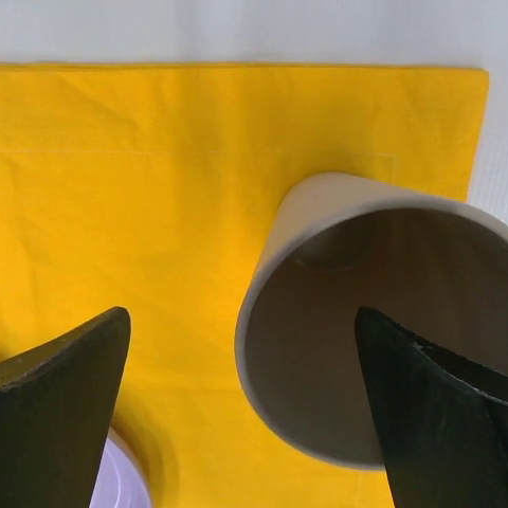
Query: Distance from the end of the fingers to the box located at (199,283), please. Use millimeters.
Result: The camera can't see the box from here.
Query: Is the cup located at (337,318) less than 40 mm away from the gripper tips or not? Yes or no?
Result: no
